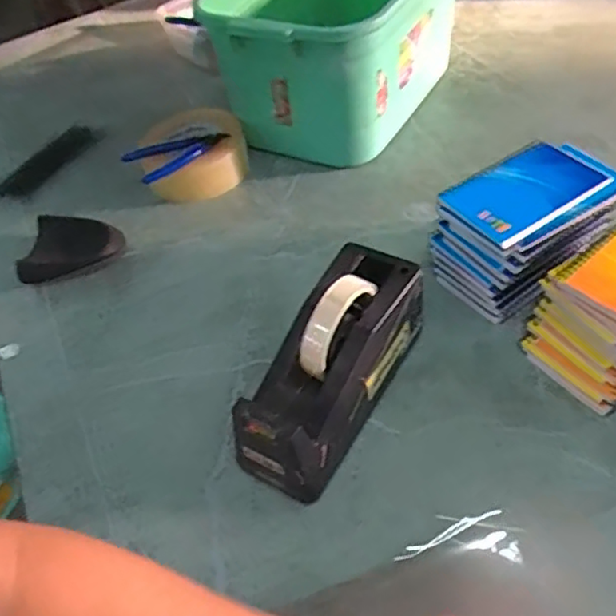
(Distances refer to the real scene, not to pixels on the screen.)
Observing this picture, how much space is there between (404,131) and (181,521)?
576 millimetres

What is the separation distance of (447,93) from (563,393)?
50.9 cm

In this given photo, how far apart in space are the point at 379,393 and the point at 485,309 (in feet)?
0.443

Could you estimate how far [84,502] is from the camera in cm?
53.5

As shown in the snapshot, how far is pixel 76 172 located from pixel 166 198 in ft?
0.715

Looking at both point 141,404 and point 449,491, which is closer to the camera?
point 449,491

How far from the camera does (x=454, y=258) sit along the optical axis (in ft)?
1.994

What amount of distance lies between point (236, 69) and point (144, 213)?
0.712 feet

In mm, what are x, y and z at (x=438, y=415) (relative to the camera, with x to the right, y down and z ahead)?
(112, 92, 536)

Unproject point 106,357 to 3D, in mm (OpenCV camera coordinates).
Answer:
(-209, 51, 645)

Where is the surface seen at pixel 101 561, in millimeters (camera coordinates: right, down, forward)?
(-111, 136, 335)

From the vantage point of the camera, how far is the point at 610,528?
45.7cm

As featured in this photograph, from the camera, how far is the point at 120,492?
1.752 feet

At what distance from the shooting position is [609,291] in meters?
0.489

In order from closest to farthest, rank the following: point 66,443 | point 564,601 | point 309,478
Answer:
point 564,601, point 309,478, point 66,443

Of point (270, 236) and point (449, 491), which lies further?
point (270, 236)

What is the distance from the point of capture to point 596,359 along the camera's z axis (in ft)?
1.698

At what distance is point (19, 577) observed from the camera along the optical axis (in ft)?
1.057

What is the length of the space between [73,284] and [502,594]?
21.74 inches

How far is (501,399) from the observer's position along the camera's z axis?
1.782ft

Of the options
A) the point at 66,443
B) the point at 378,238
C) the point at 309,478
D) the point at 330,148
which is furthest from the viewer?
the point at 330,148

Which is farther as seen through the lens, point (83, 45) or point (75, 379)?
point (83, 45)

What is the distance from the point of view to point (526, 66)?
0.906 metres
